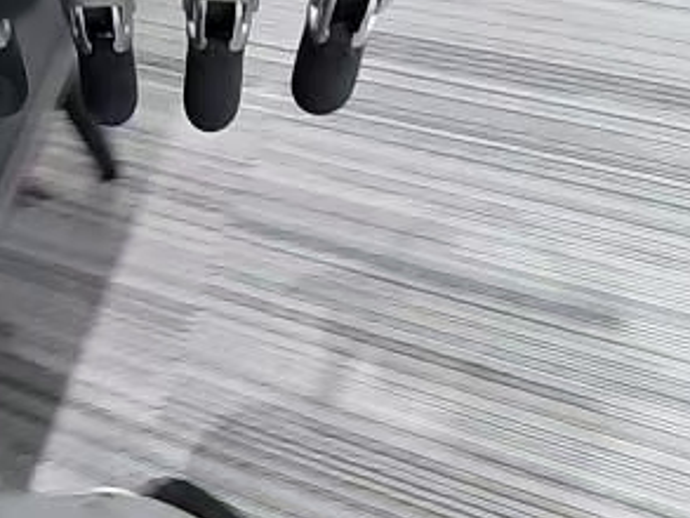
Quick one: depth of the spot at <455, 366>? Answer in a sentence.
Relative to the camera, the spot at <455, 366> sits at a depth of 25.9 in.

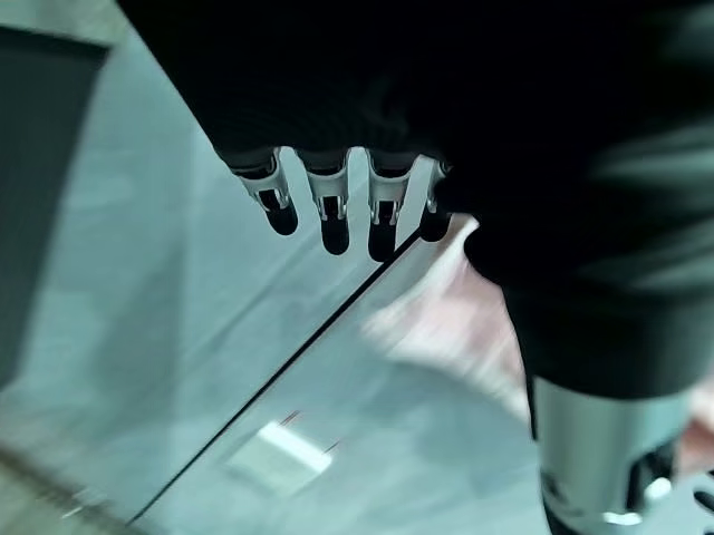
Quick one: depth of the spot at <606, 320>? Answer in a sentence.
Relative to the camera, the spot at <606, 320> sits at a depth of 2.8 in.

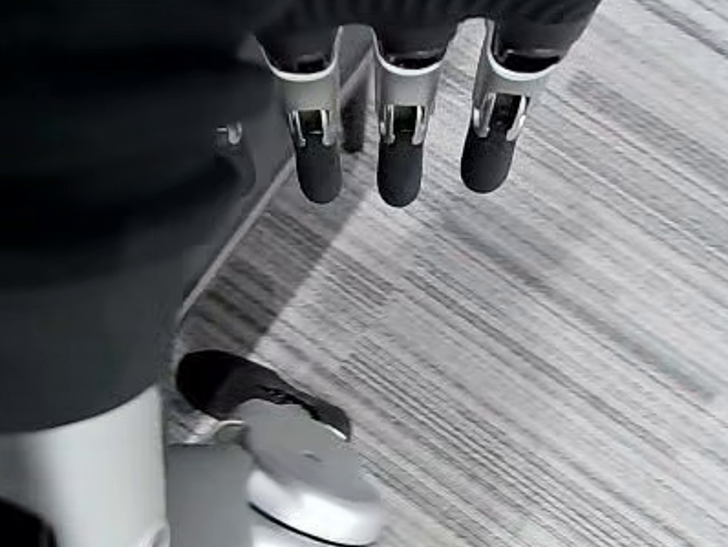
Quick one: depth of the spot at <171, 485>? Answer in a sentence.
Relative to the camera, the spot at <171, 485> sits at a depth of 9.0 in.

